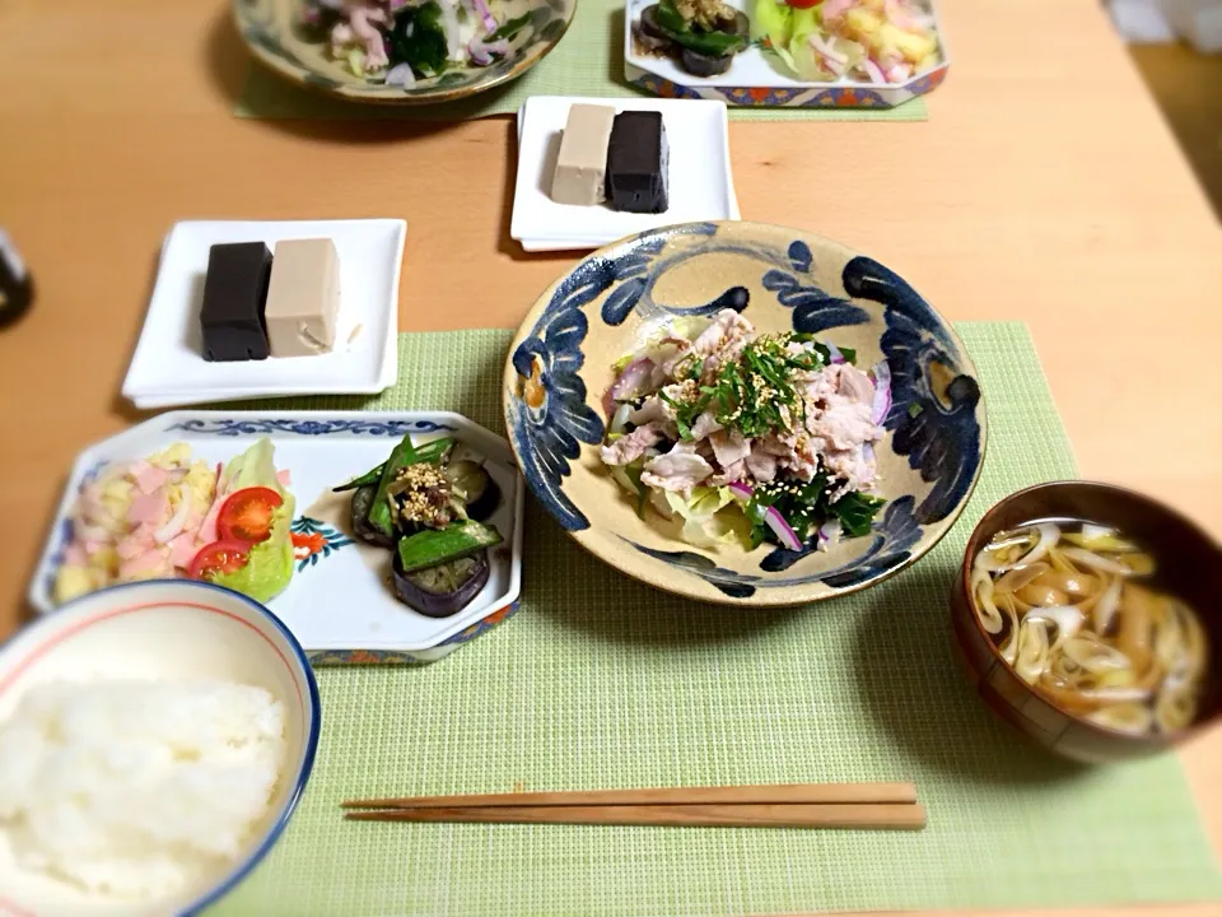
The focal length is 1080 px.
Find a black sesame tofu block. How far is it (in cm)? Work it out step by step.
Location: (236, 302)
Edge pixels: (231, 361), (241, 242)
Size in pixels = √((241 − 231)² + (361 − 242)²) = 119 px
Actual size ≈ 5.9 cm
Distance = focal length × actual size / size in pixels = 1080 × 5.9 / 119 = 53.5 cm
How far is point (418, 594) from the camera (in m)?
0.456
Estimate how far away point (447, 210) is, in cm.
62.1
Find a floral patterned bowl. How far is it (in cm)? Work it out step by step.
Location: (772, 303)
Edge pixels: (508, 364), (982, 437)
Size in pixels = √((982 − 508)² + (437 − 364)²) = 480 px
Actual size ≈ 21.9 cm
Distance = focal length × actual size / size in pixels = 1080 × 21.9 / 480 = 49.3 cm
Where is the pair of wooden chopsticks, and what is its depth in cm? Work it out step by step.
Location: (670, 809)
Edge pixels: (349, 809), (919, 809)
Size in pixels = 919 − 349 = 570 px
Actual size ≈ 22.5 cm
Distance = focal length × actual size / size in pixels = 1080 × 22.5 / 570 = 42.6 cm
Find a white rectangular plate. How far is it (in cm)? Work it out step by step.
Location: (339, 567)
Edge pixels: (83, 452), (518, 578)
Size in pixels = √((518 − 83)² + (578 − 452)²) = 453 px
Actual size ≈ 20.6 cm
Distance = focal length × actual size / size in pixels = 1080 × 20.6 / 453 = 49.1 cm
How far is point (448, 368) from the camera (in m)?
0.551
